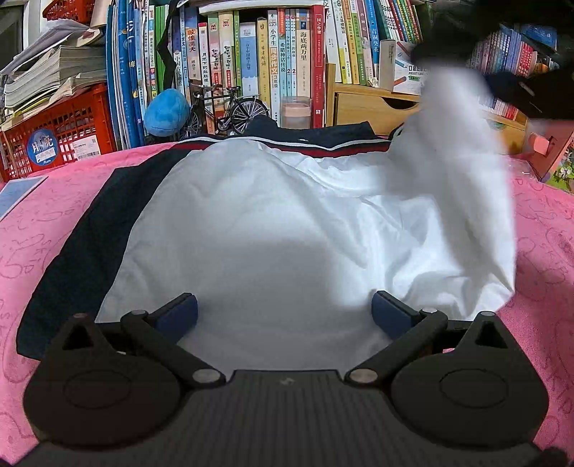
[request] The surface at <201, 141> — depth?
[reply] 10.9 inches
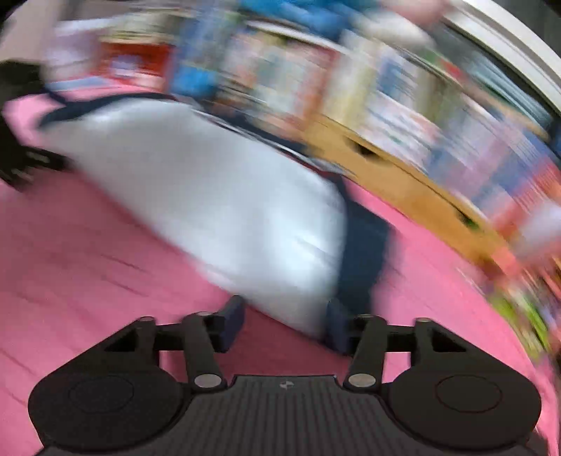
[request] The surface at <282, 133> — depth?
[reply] 19.0 inches
